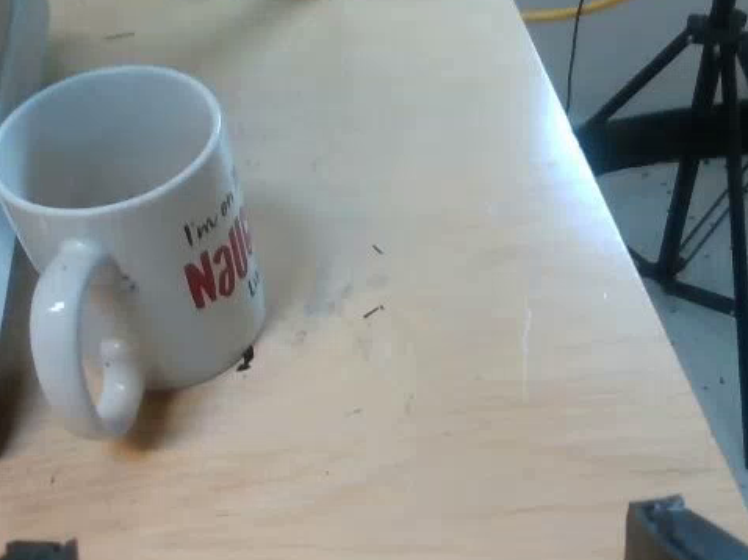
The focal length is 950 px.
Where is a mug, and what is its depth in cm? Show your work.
Position in the image: (113, 171)
Opposite edges: (87, 72), (165, 388)
Size in pixels = √((165 - 87)² + (388 - 72)²) = 325 px
Physical size ≈ 12.2 cm
Depth = focal length × physical size / size in pixels = 950 × 12.2 / 325 = 35.7 cm
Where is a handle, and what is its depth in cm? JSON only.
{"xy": [82, 263], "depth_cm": 30.9}
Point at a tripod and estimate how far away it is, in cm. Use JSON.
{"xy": [717, 30], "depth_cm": 108.5}
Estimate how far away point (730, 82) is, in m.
1.141
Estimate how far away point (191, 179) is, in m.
0.315
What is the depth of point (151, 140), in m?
0.374
